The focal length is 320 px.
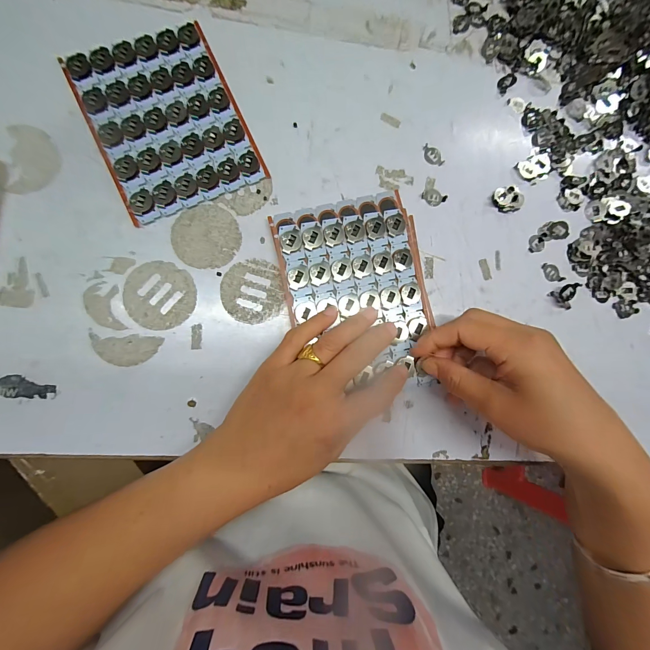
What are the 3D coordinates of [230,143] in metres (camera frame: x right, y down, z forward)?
(-0.080, -0.154, 0.269)

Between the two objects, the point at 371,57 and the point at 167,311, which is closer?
the point at 167,311

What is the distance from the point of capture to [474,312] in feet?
0.821

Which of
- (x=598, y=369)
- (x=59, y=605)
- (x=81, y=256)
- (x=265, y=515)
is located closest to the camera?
(x=59, y=605)

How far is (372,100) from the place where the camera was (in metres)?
0.292

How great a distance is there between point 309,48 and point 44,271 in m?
0.294

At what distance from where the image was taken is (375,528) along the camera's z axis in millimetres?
260

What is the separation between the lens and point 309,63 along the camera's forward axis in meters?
0.286

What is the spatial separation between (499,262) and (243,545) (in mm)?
325

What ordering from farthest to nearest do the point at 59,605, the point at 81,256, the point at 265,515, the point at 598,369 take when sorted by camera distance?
the point at 598,369
the point at 265,515
the point at 81,256
the point at 59,605

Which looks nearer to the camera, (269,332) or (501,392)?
(501,392)

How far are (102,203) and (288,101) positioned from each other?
17.8 centimetres

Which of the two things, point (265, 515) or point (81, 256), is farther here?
point (265, 515)

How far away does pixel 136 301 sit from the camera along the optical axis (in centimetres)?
25.1

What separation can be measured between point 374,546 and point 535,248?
298 millimetres

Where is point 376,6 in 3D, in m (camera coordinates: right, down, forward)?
(0.049, -0.301, 0.300)

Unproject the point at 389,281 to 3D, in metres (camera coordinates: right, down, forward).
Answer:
(0.055, -0.037, 0.271)

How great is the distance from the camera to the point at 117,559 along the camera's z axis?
20.2cm

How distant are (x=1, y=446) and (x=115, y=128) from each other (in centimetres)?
25.6

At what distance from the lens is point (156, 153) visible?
26.0cm

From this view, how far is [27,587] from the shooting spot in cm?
19.1

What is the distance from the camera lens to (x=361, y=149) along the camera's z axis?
0.286 m

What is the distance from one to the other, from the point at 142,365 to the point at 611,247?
1.428ft
